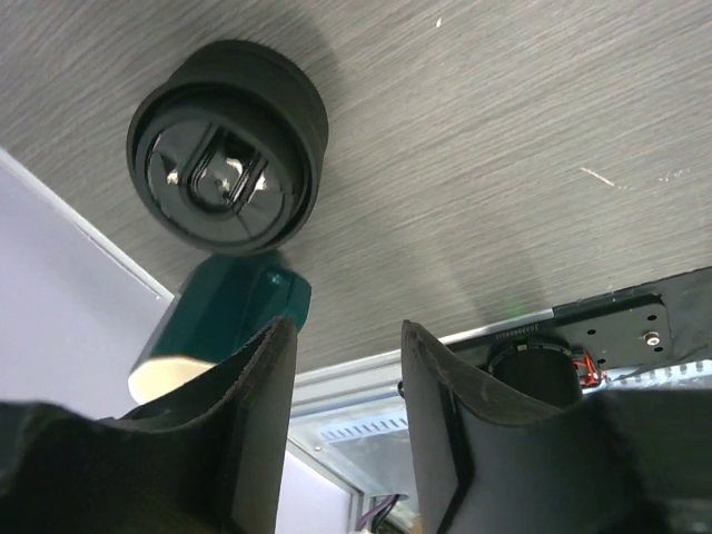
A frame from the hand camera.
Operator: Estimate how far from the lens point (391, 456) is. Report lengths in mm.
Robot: 524 millimeters
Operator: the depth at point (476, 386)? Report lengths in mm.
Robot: 85 millimeters
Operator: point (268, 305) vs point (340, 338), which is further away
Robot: Point (340, 338)
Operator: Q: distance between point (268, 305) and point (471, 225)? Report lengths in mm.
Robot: 137 millimeters
